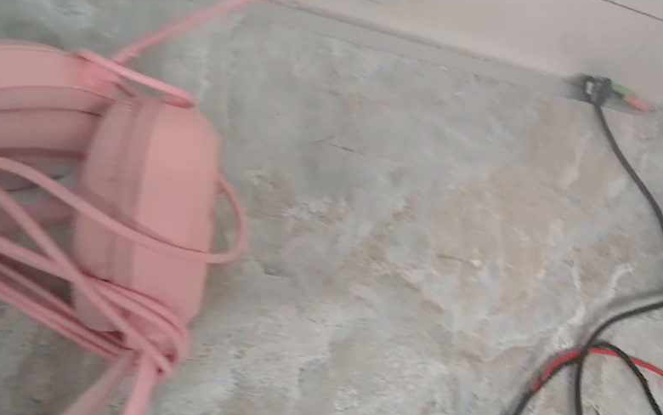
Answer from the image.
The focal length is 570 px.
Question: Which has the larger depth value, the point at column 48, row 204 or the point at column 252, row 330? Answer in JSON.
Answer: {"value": "point at column 252, row 330"}

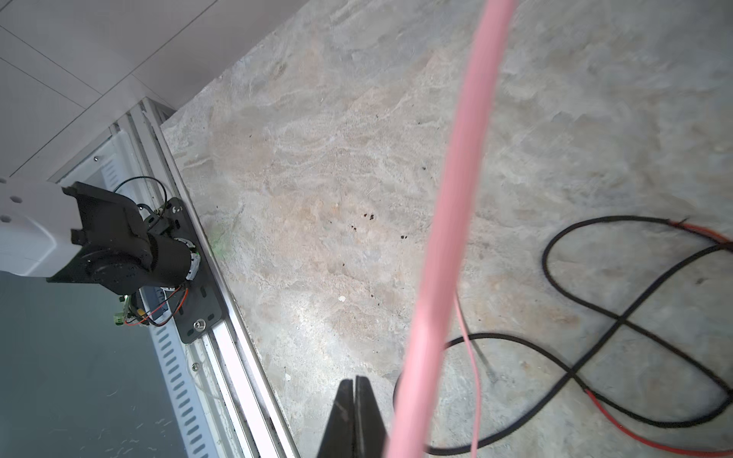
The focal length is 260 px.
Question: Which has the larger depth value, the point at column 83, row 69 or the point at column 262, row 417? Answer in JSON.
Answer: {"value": "point at column 83, row 69"}

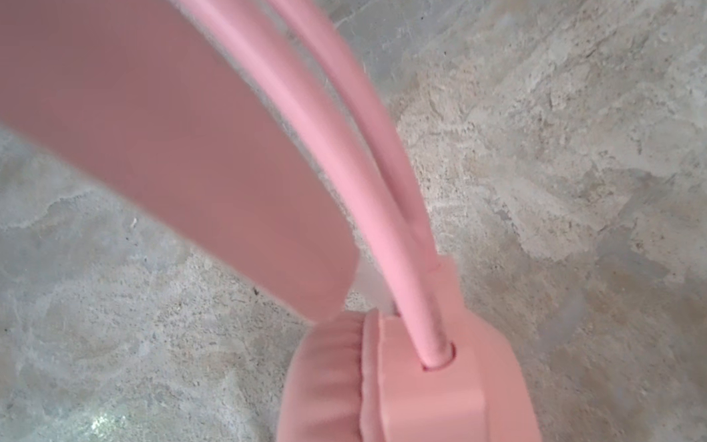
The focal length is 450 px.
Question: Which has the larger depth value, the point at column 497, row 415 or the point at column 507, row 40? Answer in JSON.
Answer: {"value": "point at column 507, row 40"}

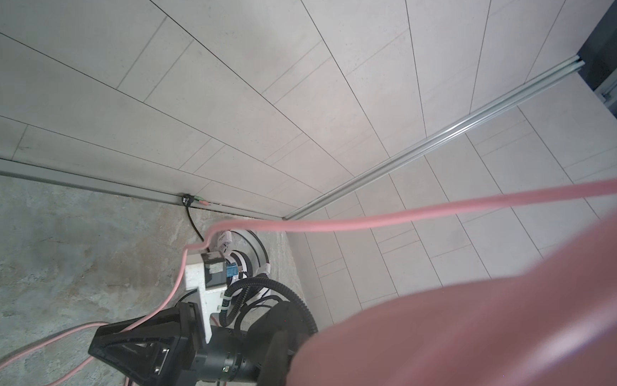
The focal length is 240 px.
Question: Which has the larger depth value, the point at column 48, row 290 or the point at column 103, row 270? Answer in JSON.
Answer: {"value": "point at column 103, row 270"}

